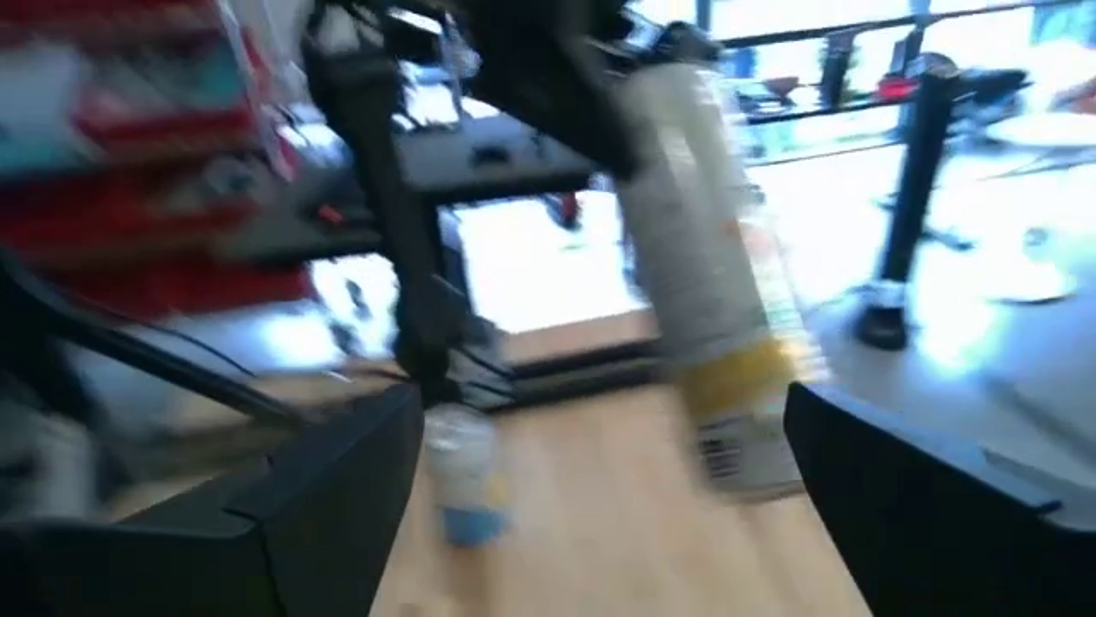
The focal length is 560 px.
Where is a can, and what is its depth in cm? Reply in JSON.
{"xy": [463, 437], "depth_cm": 46.8}
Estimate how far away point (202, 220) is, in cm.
205.6
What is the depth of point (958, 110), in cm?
176.8
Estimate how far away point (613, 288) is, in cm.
267.3
